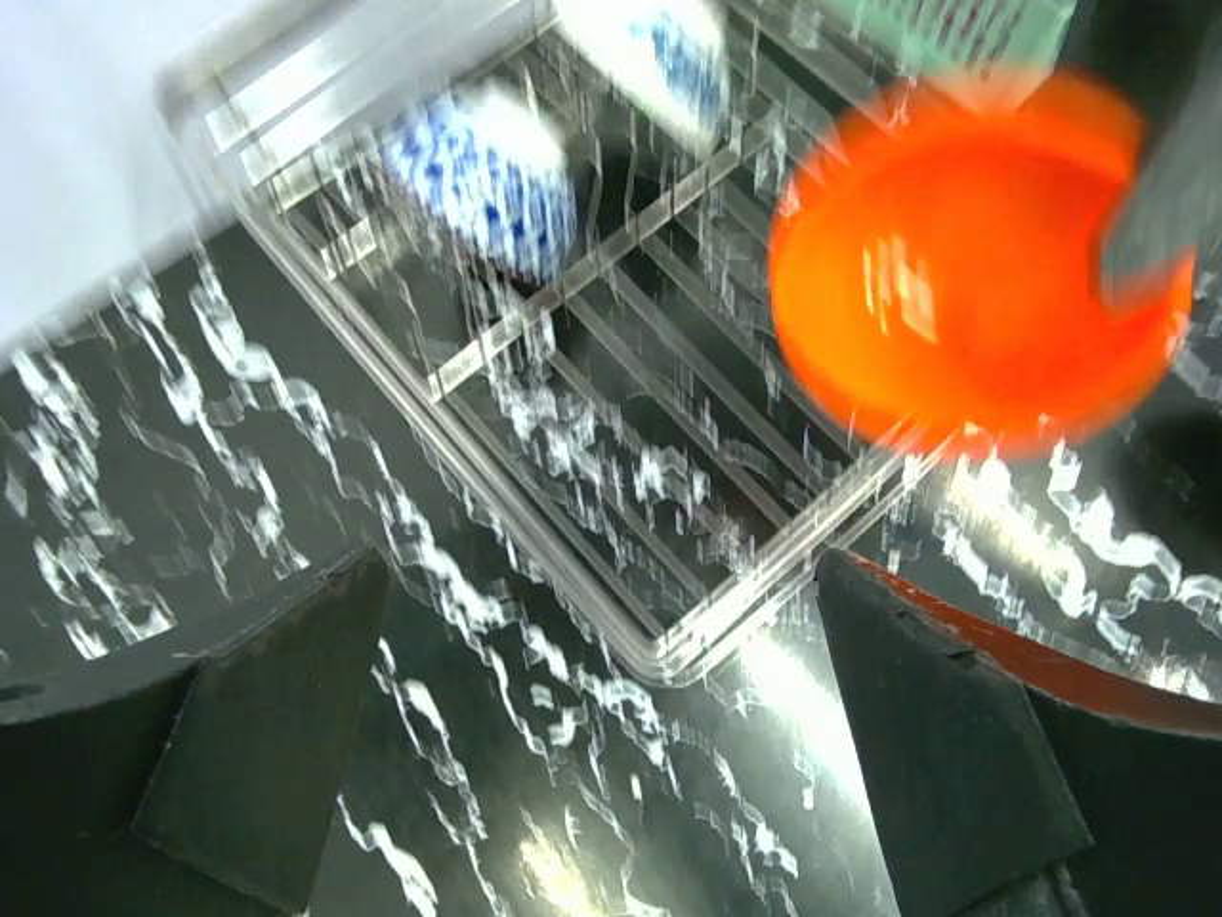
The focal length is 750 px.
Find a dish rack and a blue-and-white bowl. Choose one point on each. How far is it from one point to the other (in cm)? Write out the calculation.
Dish rack: at (617, 409), depth ~ 45.3 cm
Blue-and-white bowl: at (478, 161), depth ~ 36.2 cm
Difference across the image ~ 13.4 cm
Depth difference = 45.3 - 36.2 = 9.1 cm
Straight-line distance = sqrt(difference across the image**2 + depth difference**2) = sqrt(13.4**2 + 9.1**2) = 16.2 cm
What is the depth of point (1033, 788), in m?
0.077
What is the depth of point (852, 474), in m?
0.439
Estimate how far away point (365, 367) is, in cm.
46.3
